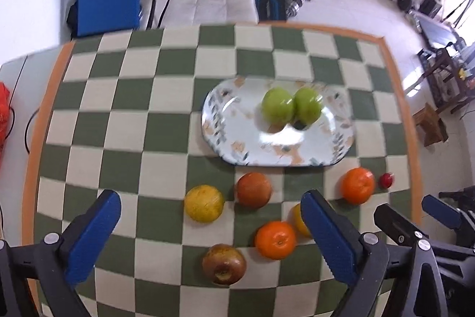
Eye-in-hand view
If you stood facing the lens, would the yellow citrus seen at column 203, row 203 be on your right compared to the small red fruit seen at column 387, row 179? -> yes
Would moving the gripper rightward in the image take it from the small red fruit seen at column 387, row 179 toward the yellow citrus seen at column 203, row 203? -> no
